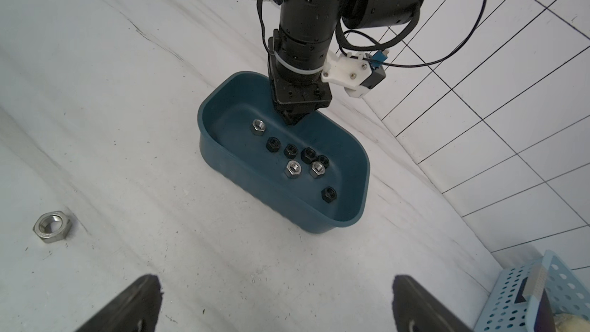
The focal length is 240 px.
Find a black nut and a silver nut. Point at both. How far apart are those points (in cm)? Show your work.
Black nut: at (272, 142), depth ≈ 39.8 cm
Silver nut: at (53, 226), depth ≈ 23.3 cm
Gap across the image ≈ 22.6 cm
Depth gap = 39.8 - 23.3 = 16.5 cm
Distance = √(gap across the image² + depth gap²) = √(22.6² + 16.5²) = 28.0 cm
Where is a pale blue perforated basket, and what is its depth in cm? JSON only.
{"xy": [504, 327], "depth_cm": 31.7}
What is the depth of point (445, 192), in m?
0.536
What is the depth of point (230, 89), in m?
0.369
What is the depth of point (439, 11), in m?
0.472
